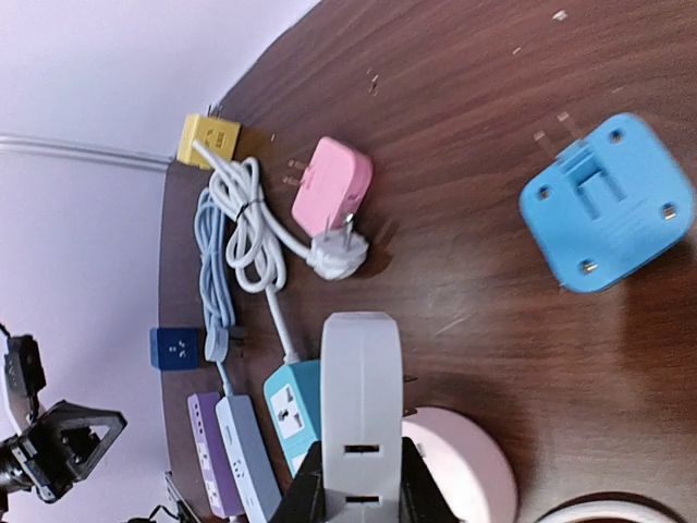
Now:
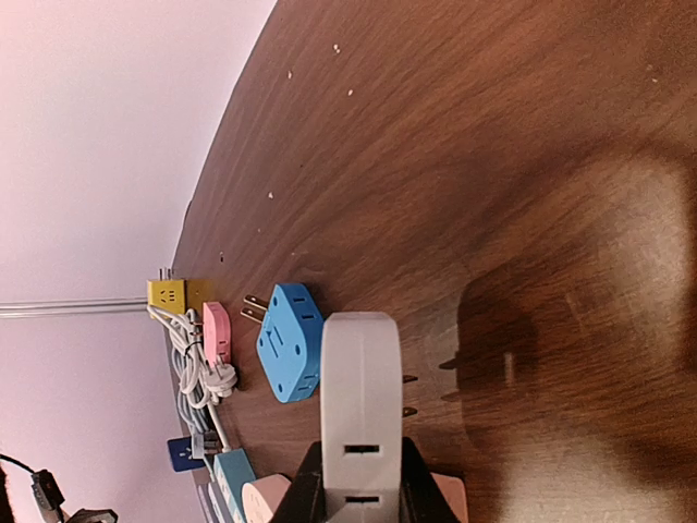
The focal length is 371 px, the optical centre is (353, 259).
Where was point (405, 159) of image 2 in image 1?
out of view
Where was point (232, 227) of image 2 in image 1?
[423, 46]
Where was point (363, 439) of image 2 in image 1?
moved
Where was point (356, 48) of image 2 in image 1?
out of view
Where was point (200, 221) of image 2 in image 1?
[315, 47]
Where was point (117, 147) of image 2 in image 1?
out of view
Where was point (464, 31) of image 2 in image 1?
out of view
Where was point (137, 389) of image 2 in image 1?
[116, 259]
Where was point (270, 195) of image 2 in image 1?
[559, 17]
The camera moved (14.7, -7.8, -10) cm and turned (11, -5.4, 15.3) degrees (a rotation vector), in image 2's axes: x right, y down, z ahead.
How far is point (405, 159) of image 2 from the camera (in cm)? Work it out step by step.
In image 1: out of view, so can't triangulate
Depth ≈ 14.7 cm
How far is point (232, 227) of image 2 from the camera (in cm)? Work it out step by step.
In image 1: (423, 46)
Lens distortion: too large to triangulate
Depth ≈ 33.3 cm
